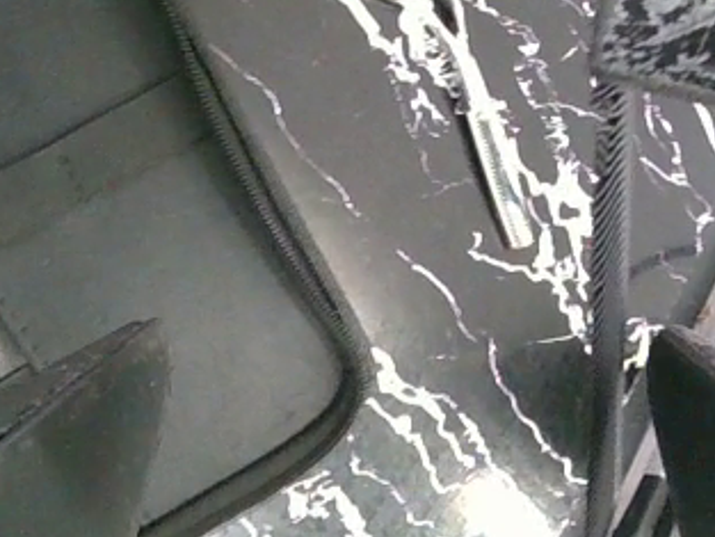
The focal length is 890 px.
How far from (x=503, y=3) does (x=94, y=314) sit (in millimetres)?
242

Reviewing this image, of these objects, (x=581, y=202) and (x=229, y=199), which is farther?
(x=581, y=202)

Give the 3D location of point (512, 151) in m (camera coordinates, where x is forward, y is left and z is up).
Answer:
(0.399, -0.071, 0.053)

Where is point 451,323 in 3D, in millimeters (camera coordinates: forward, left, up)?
(367, -39, -22)

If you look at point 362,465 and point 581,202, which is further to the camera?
point 581,202

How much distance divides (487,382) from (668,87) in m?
0.28

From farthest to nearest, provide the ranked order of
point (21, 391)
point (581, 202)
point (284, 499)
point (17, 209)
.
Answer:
point (581, 202) → point (284, 499) → point (17, 209) → point (21, 391)

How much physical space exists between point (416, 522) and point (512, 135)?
174 millimetres

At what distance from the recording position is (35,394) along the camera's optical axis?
111mm

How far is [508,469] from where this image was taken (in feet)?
1.25

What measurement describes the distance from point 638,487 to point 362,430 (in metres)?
0.18

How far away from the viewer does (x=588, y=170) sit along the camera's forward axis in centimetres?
43.0

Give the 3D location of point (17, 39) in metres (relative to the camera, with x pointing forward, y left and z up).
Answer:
(0.250, 0.094, 0.063)

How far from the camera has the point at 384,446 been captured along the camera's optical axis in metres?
0.34

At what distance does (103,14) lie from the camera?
10.05 inches

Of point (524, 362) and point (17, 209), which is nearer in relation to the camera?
point (17, 209)

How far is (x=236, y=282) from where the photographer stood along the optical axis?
275 millimetres

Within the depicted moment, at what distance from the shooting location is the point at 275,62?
328 mm

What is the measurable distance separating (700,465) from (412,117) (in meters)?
0.26

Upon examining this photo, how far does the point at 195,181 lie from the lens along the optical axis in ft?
0.88

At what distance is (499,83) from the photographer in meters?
0.40

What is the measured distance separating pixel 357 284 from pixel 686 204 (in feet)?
0.75

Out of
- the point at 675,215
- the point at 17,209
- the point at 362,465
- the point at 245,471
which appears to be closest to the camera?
the point at 17,209
